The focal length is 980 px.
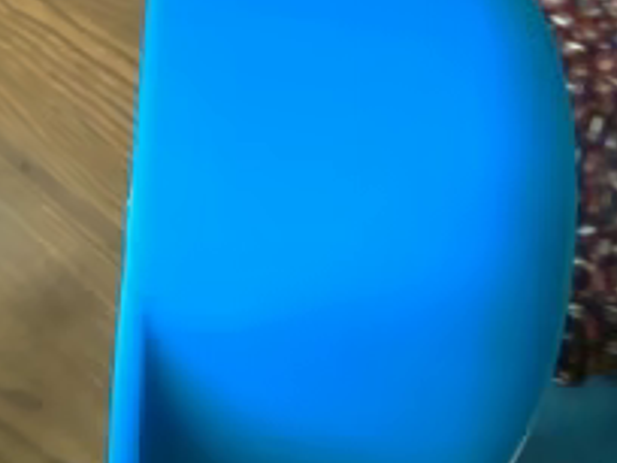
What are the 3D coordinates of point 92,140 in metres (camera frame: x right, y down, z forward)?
(-0.100, -0.042, 0.442)

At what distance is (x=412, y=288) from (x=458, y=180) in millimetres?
12

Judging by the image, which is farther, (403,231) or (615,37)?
(615,37)

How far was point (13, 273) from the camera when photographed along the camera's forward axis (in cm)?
46.2

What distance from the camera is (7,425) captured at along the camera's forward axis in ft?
1.50

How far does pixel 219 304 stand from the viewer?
0.319ft

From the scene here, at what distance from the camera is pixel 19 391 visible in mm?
453

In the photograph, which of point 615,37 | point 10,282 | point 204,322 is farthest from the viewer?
point 10,282

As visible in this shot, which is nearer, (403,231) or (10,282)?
(403,231)

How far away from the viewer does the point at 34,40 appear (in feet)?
1.53

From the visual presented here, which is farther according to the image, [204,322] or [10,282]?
[10,282]

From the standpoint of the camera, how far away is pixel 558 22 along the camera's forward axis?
0.28m

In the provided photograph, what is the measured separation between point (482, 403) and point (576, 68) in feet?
0.59

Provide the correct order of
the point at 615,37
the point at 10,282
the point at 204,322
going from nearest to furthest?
the point at 204,322 < the point at 615,37 < the point at 10,282

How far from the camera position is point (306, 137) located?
0.332ft

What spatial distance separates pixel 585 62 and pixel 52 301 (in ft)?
0.88

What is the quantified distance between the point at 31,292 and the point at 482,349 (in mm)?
377

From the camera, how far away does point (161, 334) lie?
3.77 inches

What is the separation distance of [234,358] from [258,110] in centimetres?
2.5

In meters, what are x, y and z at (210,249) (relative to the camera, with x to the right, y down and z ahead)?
(-0.010, 0.002, 0.096)

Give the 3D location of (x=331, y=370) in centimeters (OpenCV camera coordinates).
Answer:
(0.2, 1.4, 10.3)

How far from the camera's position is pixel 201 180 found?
96mm
